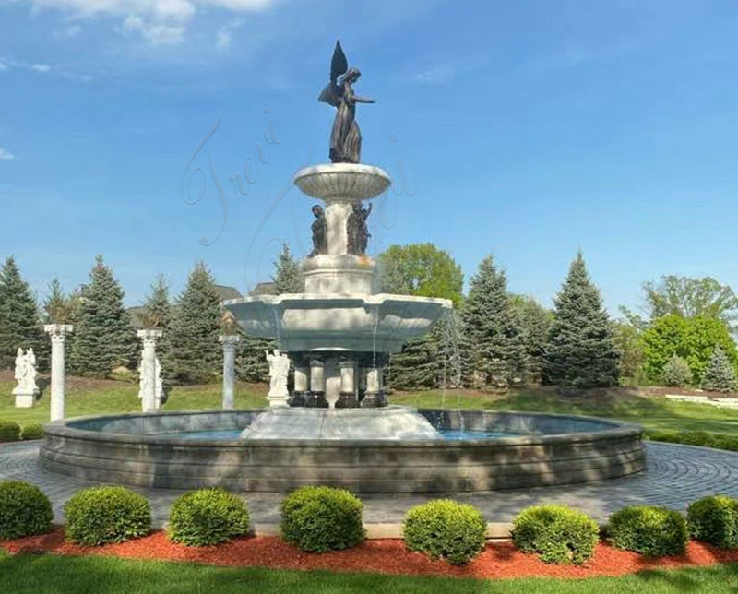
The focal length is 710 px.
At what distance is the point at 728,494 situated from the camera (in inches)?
418

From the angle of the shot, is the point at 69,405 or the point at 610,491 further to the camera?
the point at 69,405

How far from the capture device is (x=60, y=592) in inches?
245

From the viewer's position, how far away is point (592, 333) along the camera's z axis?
42.1m

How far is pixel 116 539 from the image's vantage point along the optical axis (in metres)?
7.68

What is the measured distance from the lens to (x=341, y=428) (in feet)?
45.7

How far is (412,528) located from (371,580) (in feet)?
3.10

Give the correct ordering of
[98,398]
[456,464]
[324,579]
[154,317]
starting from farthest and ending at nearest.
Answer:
[98,398], [154,317], [456,464], [324,579]

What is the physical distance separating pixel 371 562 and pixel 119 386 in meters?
38.1

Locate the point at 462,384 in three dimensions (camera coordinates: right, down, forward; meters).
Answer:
(6.01, 5.59, 45.38)

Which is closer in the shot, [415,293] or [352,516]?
[352,516]

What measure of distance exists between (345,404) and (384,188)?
15.9 ft

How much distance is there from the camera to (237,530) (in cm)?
770

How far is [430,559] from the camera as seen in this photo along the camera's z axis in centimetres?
725

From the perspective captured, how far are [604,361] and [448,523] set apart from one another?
37.0m

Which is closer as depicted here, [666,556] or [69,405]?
[666,556]

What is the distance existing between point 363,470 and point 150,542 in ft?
11.3

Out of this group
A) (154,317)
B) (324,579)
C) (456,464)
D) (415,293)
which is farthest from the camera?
(415,293)

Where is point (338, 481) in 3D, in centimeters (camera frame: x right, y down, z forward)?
(-45, 266, 1023)

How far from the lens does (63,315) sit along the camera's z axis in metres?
27.9

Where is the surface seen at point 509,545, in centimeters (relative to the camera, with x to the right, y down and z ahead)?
(154, 272, 775)

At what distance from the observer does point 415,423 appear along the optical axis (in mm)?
14680

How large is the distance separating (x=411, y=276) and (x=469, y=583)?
63919mm
